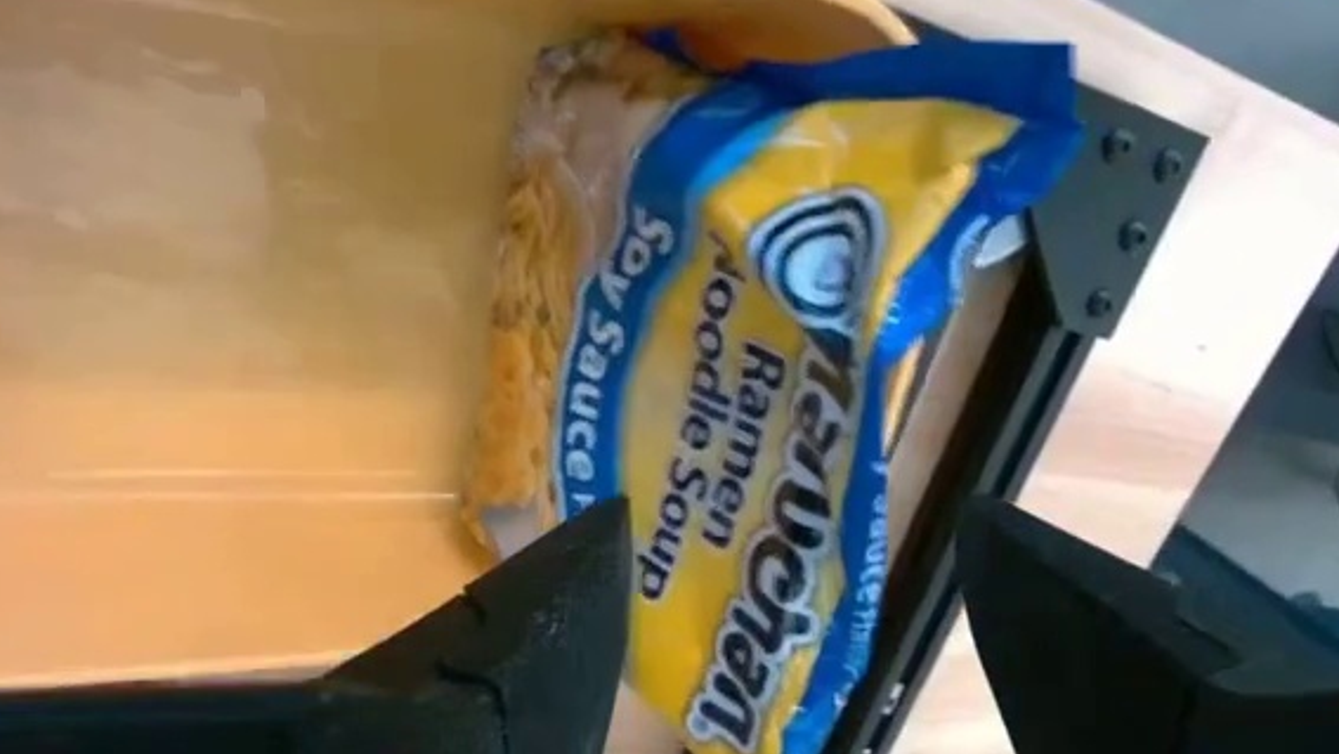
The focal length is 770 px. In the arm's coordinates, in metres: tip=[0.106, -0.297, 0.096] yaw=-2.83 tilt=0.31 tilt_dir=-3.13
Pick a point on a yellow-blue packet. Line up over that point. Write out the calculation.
Yellow-blue packet: at (775, 481)
Going straight down, the gripper lands at: (803, 521)
Error right in the image ≈ -0.002 m
Error up in the image ≈ 0.002 m
Image right, in the arm's axes = (cos(yaw), sin(yaw)) = (cos(-2.83), sin(-2.83)) = (-0.952, -0.307)
Image up, in the arm's axes = (-sin(yaw), cos(yaw)) = (0.307, -0.952)
Move = error right × image right + error up × image up = -0.002 × (-0.952, -0.307) + 0.002 × (0.307, -0.952) = (0.003, -0.001) m
Target = tip + move = (0.106, -0.297) + (0.003, -0.001) = (0.109, -0.298) m
Length of the move = √(0.003² + (-0.001)²) = 0.003 m
Lined up to begin with (within 0.02 m)? 0.003 < 0.02, so yes
